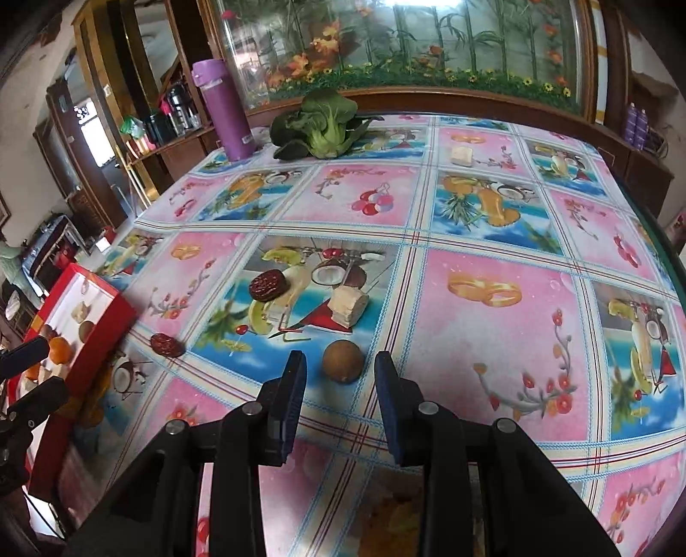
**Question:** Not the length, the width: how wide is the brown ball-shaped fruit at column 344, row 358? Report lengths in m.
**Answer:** About 0.022 m, judging by the image.

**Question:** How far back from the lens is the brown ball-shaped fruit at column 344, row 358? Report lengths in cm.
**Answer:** About 12.9 cm from the camera.

